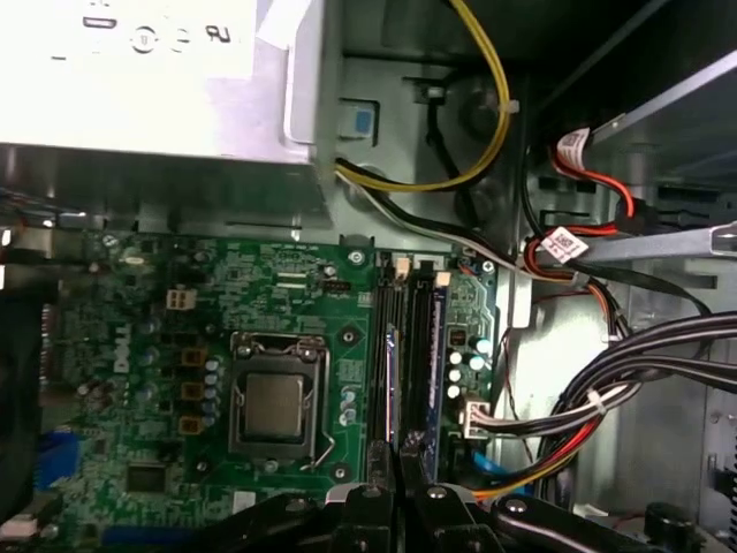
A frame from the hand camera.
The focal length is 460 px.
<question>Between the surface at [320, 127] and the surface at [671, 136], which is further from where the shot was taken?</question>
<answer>surface at [671, 136]</answer>
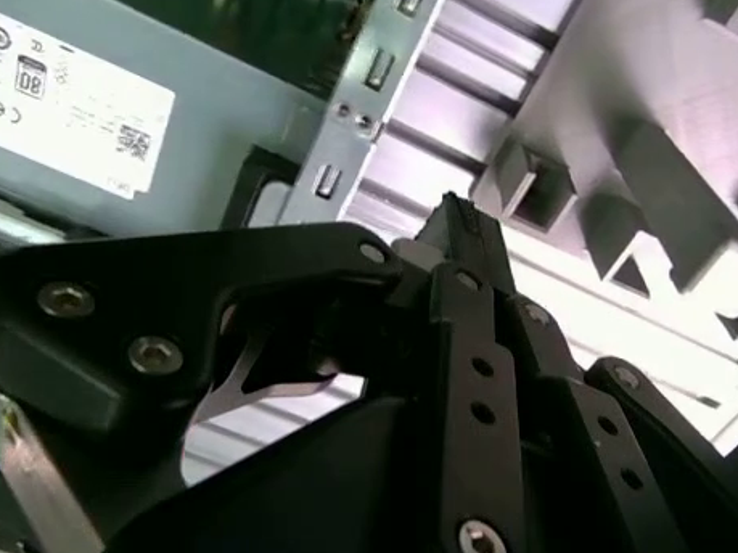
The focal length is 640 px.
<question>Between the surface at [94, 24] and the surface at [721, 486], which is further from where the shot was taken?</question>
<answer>surface at [94, 24]</answer>
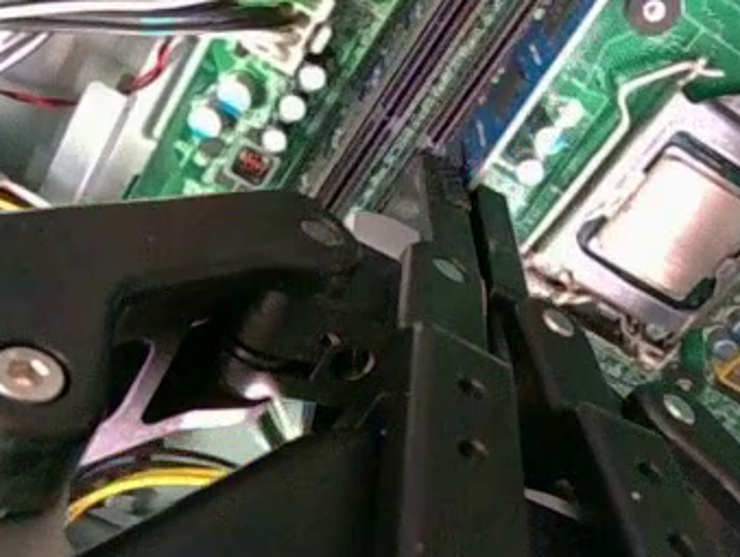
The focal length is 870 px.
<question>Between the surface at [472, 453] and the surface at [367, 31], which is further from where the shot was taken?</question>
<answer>surface at [367, 31]</answer>
